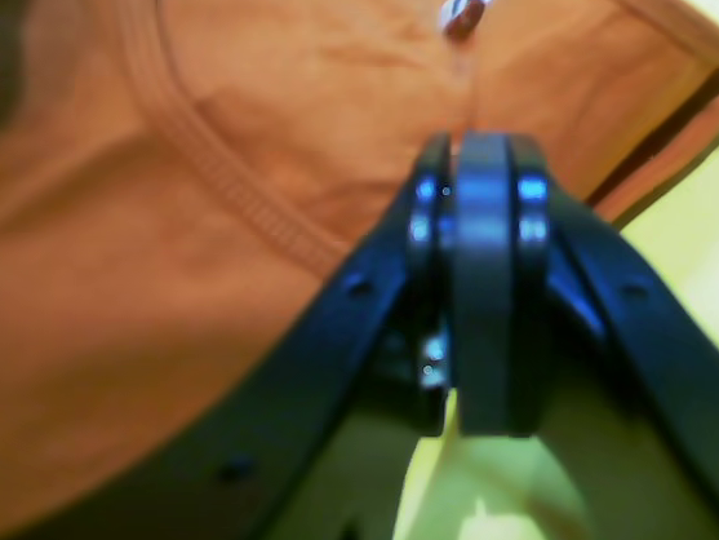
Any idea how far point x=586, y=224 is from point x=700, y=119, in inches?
approx. 3.9 in
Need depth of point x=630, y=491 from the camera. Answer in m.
approx. 0.072 m
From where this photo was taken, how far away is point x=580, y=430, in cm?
approx. 8.7 cm
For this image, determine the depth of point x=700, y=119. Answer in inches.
approx. 6.6 in
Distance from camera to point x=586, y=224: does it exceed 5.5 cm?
yes
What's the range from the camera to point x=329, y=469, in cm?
approx. 6.7 cm
